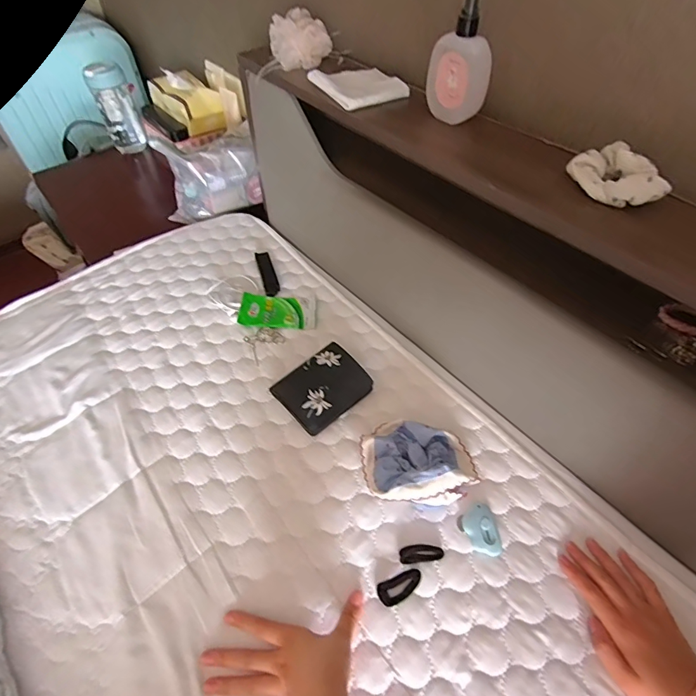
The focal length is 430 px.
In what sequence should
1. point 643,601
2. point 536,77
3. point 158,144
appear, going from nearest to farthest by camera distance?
point 643,601, point 536,77, point 158,144

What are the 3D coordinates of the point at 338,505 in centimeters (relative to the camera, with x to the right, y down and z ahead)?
(-1.1, 18.4, 50.4)

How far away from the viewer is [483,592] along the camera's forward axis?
449 millimetres

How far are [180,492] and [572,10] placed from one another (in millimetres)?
666

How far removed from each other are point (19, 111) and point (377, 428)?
4.688ft

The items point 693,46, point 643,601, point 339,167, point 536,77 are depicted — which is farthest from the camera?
point 339,167

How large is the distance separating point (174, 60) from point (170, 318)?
0.918m

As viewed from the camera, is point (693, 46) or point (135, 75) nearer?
point (693, 46)

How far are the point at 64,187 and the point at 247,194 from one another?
48.7 centimetres

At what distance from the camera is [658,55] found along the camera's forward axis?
39.9 centimetres

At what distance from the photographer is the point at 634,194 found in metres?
0.394

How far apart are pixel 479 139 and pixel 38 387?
0.660m

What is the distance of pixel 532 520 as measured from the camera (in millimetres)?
495

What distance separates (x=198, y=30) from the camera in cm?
99.7

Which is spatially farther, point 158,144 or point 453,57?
point 158,144

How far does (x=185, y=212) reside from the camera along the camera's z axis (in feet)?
2.882

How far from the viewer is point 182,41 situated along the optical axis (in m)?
1.082

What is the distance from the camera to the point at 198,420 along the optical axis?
1.878 ft

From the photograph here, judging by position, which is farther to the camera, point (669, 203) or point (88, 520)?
point (88, 520)

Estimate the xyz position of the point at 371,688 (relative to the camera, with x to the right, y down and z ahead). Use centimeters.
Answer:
(2.2, 31.8, 40.4)

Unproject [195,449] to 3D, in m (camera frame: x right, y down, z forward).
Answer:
(-0.193, 0.129, 0.548)

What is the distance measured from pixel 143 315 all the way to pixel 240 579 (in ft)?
1.415

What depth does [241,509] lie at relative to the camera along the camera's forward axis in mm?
504
